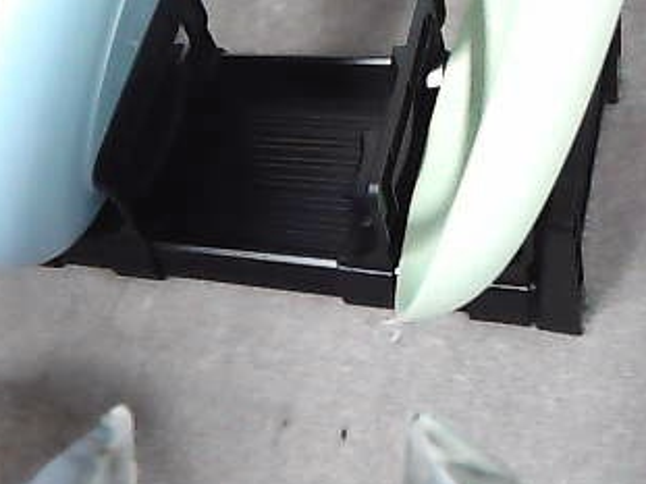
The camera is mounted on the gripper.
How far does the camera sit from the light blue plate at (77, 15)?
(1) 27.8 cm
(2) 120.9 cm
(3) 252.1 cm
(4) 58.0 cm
(1)
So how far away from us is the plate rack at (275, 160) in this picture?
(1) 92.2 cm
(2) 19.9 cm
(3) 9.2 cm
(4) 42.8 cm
(4)
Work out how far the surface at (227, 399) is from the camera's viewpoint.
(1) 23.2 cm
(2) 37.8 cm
(2)
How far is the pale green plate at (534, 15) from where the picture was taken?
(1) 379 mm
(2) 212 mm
(2)
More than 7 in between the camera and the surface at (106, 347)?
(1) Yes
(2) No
(1)
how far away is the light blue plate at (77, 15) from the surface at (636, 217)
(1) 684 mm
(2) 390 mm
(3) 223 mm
(3)
